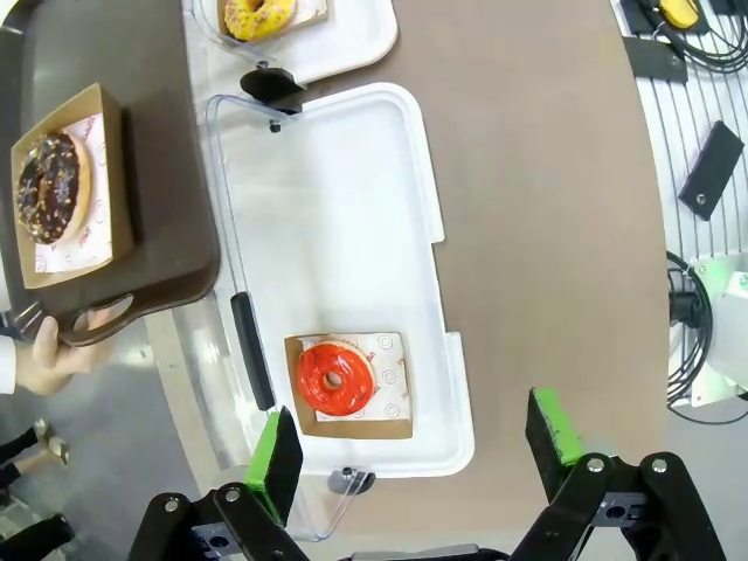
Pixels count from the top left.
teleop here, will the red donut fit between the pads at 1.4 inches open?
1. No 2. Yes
1
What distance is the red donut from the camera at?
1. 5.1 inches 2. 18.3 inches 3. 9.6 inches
2
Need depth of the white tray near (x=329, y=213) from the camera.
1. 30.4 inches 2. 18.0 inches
2
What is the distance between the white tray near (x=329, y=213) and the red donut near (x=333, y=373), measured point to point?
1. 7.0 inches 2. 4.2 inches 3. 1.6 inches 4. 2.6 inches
1
